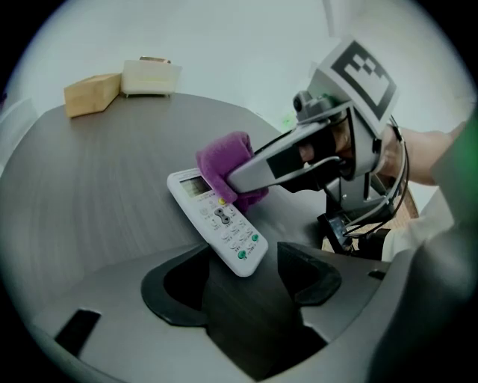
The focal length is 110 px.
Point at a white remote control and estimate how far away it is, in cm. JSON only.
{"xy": [218, 221], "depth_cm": 10.6}
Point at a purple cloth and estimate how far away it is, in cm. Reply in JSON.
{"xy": [229, 150], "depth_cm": 10.9}
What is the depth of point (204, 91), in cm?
50.1
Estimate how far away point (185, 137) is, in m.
0.20
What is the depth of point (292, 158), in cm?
7.8
